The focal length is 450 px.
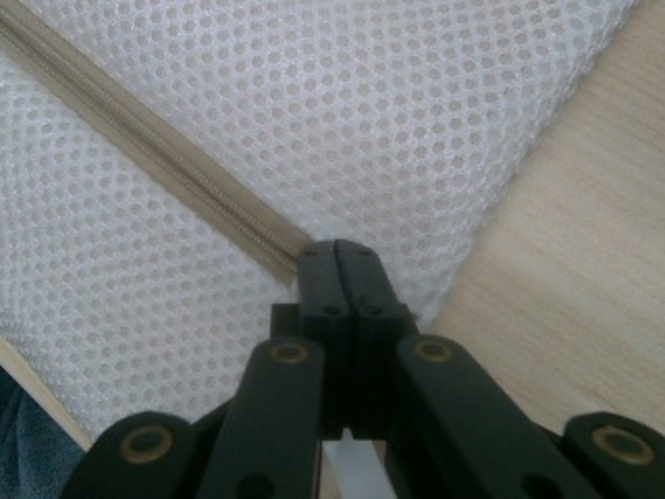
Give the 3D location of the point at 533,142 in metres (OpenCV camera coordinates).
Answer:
(0.044, -0.024, 0.104)

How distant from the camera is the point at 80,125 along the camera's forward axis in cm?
11.6

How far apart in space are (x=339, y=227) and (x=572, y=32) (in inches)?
2.58

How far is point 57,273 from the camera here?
0.113m

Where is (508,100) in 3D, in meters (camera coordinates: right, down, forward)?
(0.039, -0.033, 0.105)

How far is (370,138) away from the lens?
0.107 meters

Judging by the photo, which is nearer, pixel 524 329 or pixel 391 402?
pixel 391 402

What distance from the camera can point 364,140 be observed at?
107 mm

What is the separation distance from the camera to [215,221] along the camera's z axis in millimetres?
111

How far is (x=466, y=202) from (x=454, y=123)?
0.060ft

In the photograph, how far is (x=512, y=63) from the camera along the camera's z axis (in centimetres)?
10.5

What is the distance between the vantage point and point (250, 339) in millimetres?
96

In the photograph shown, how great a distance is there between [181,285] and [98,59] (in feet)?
0.220

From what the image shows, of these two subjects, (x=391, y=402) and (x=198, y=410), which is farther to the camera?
(x=198, y=410)

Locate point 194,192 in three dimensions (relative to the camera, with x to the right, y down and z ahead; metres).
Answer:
(-0.035, -0.015, 0.112)

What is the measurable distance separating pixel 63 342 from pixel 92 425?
0.023 m

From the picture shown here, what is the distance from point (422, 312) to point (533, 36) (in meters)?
0.066

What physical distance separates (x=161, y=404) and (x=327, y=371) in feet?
0.159

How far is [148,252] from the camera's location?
11.1 cm

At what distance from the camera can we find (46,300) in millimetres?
113

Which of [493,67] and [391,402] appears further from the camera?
[493,67]
